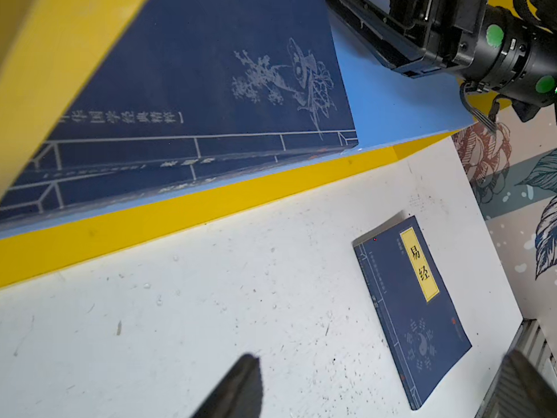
1. I want the depth gap: how far behind the point at column 41, row 165 is the point at column 239, row 104, in mm? Roughly is fine.
45 mm farther.
2. what is distance of the point at column 43, row 244 to the camera
In mm, please. Roughly is fine.
About 283 mm from the camera.
3. What depth would a depth sensor at the camera report for the point at column 28, row 416, in mm? Roughly is fine.
Somewhere near 272 mm.
4. At what distance from the camera does the point at column 53, row 151 appear, in mm? Roughly is fine.
Depth: 144 mm.
